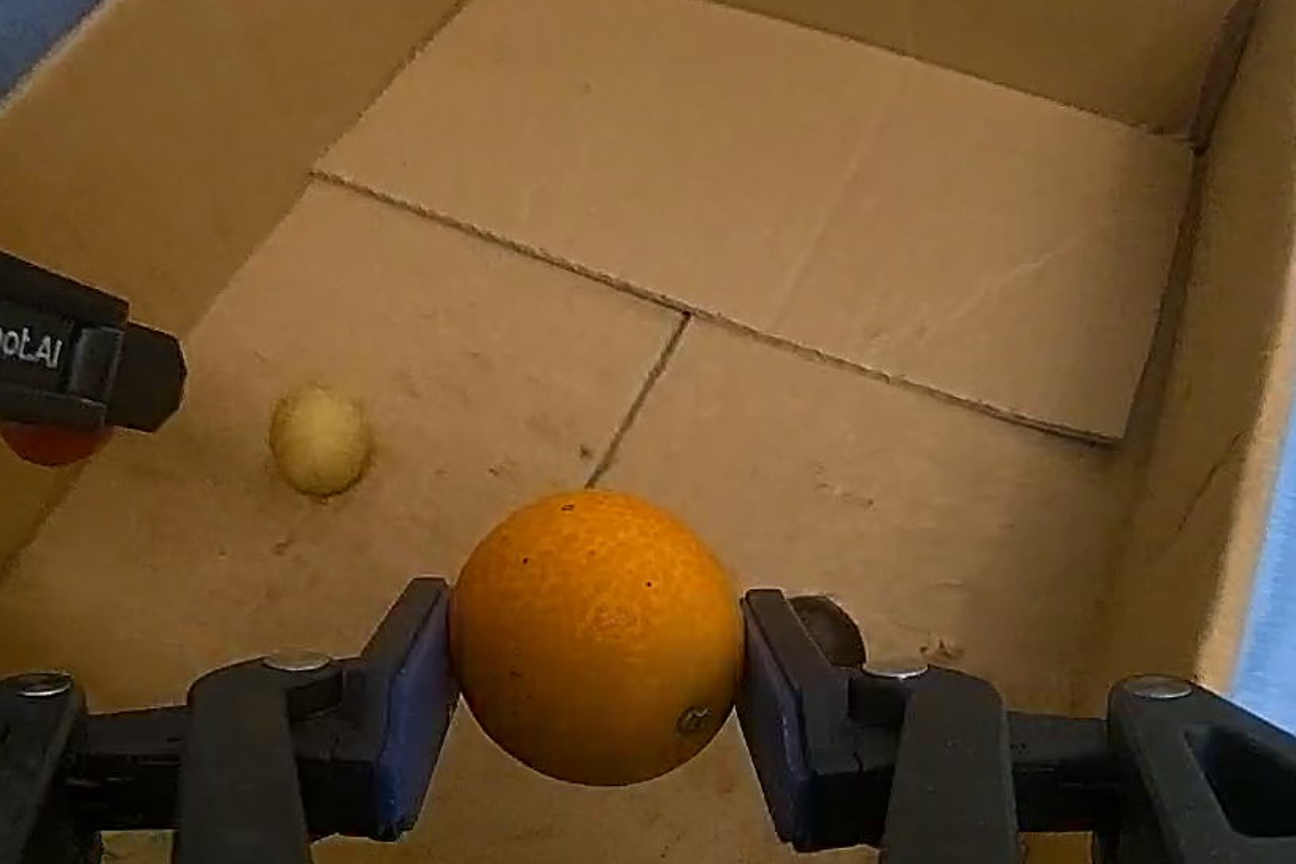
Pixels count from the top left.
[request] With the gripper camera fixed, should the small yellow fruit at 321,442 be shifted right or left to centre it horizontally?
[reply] right
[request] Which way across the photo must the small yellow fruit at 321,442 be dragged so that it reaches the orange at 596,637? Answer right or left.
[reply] right
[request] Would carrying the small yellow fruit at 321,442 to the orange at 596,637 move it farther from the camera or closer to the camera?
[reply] closer
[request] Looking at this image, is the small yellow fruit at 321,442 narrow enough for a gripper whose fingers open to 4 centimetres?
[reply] yes
